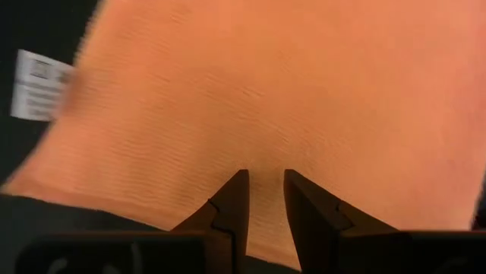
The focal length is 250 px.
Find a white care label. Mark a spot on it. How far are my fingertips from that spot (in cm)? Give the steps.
Where the fingertips would meet: at (267, 182), depth ≈ 11.0 cm
White care label: at (38, 86), depth ≈ 10.4 cm
Ahead = object depth - fingertip depth = 10.4 - 11.0 = -0.6 cm
Right of the fingertips ≈ -9.9 cm
Down from the fingertips ≈ -4.2 cm
Distance = √(ahead² + right² + down²) = √((-0.6)² + (-9.9)² + (-4.2)²) = 10.8 cm
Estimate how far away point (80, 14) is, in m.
0.107
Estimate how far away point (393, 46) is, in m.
0.126
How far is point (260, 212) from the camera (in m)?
0.112
